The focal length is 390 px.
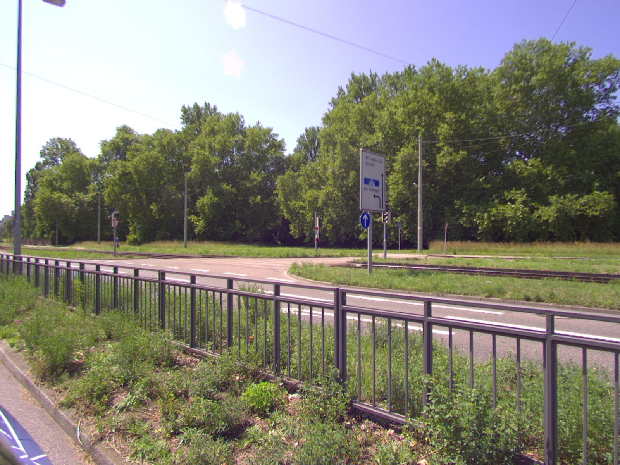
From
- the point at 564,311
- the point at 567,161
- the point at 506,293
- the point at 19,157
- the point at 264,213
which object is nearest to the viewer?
the point at 564,311

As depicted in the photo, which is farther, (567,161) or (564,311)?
(567,161)

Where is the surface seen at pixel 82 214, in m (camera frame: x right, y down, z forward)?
(-46.46, -3.47, 79.24)

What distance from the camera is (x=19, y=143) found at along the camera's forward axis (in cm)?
1148

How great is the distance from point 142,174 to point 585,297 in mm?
69766

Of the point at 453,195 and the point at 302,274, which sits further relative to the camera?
the point at 453,195

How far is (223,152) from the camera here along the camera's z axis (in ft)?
229

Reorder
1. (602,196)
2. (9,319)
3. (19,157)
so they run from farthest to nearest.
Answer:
(602,196), (19,157), (9,319)

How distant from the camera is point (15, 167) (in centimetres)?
1144

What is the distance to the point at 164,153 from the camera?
226 feet

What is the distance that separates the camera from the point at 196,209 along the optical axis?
65.9 meters

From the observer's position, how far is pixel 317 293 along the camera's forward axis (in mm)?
11678

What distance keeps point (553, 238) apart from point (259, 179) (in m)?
42.3

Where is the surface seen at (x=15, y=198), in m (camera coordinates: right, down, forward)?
(-8.60, -0.97, 11.36)

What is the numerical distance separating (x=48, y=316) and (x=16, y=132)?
297 inches

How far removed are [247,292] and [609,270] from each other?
15079 mm

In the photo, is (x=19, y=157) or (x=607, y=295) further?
(x=19, y=157)

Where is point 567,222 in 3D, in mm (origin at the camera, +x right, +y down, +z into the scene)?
(24855, -941, 37127)

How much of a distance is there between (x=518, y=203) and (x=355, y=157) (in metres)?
19.5

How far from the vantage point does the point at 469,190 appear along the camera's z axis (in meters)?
41.8

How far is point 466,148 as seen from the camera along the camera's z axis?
143 feet

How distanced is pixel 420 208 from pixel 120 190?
52.7 metres

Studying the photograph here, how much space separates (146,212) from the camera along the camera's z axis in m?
68.4
